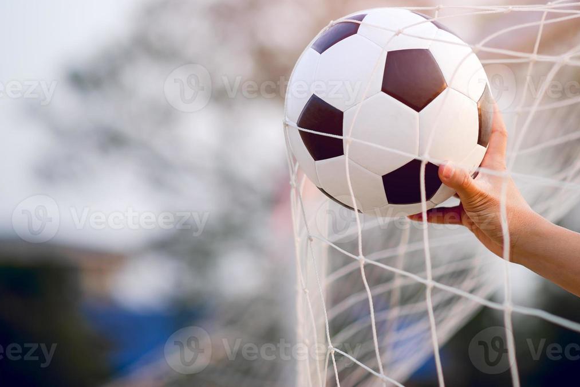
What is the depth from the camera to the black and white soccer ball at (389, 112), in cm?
128.6
